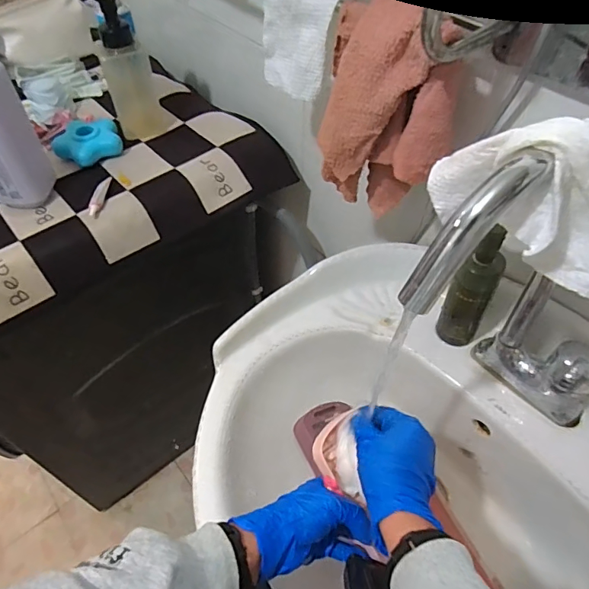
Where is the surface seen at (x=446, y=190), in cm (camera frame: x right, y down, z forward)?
(10.9, -7.4, 33.1)

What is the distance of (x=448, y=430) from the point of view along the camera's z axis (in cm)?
59.6

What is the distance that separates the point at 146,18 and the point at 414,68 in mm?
735

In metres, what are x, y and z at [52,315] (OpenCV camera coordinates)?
(-0.347, 0.031, 0.635)

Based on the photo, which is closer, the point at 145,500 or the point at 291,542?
the point at 291,542

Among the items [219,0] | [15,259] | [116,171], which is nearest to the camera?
[15,259]

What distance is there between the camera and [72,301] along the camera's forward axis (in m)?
0.641

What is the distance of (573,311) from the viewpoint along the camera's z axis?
1.663 feet

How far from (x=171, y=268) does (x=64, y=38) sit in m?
0.487

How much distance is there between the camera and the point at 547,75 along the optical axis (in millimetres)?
405

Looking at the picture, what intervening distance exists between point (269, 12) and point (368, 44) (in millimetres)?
170

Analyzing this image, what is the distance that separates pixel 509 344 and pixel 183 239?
0.491 metres

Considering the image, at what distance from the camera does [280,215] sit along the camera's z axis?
2.493ft

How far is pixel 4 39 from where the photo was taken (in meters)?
0.791

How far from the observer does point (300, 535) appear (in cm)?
39.0

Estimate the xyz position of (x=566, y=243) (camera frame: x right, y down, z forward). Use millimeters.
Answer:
(184, -35, 317)

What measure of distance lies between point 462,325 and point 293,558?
0.310m

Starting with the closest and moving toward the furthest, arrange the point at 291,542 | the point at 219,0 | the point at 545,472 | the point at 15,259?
the point at 291,542
the point at 545,472
the point at 15,259
the point at 219,0

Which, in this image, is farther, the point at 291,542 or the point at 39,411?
the point at 39,411

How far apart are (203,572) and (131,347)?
1.831 ft

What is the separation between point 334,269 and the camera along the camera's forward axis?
612mm

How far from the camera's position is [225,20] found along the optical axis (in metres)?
0.795

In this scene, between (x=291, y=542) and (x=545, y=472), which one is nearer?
(x=291, y=542)
